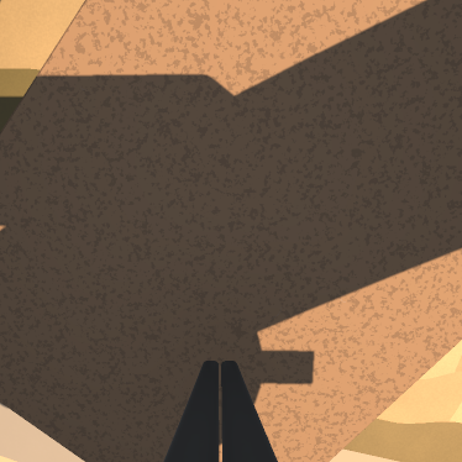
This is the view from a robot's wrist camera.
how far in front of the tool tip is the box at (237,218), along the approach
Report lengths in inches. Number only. 0.3
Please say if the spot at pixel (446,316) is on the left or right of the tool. right
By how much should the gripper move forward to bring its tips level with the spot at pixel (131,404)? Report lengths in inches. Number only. 0.4
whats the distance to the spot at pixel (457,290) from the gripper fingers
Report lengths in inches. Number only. 2.7
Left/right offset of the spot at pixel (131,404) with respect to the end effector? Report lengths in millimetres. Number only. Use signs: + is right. -27
